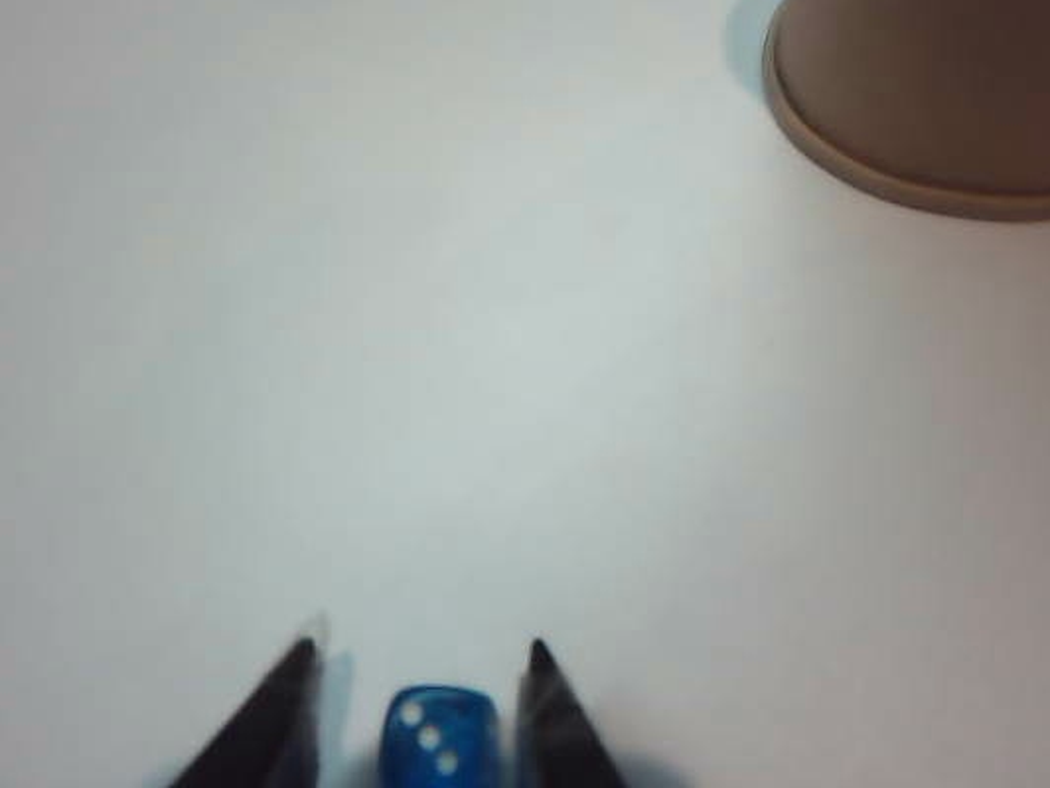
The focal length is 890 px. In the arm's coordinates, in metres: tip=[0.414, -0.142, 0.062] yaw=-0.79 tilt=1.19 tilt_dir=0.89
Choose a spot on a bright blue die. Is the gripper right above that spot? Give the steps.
Bright blue die: at (439, 743)
Going straight down, the gripper lands at: (455, 708)
Error right in the image ≈ -0.001 m
Error up in the image ≈ -0.004 m
Image right, in the arm's axes = (cos(yaw), sin(yaw)) = (cos(-0.79), sin(-0.79)) = (0.704, -0.710)
Image up, in the arm's axes = (-sin(yaw), cos(yaw)) = (0.710, 0.704)
Move = error right × image right + error up × image up = -0.001 × (0.704, -0.710) + (-0.004) × (0.710, 0.704) = (-0.004, -0.002) m
Target = tip + move = (0.414, -0.142) + (-0.004, -0.002) = (0.410, -0.144) m
Distance to move = √((-0.004)² + (-0.002)²) = 0.004 m
Lined up (within 0.02 m)? 0.004 < 0.02, so yes
